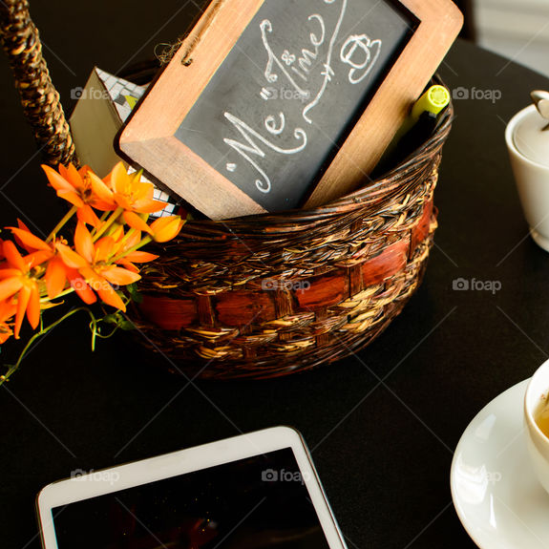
I need the width of the green highlighter pen at (x=415, y=127). It measures about 1.5 centimeters.
what is distance of the green highlighter pen at (x=415, y=127) to the camera Somewhere near 67.1 centimeters.
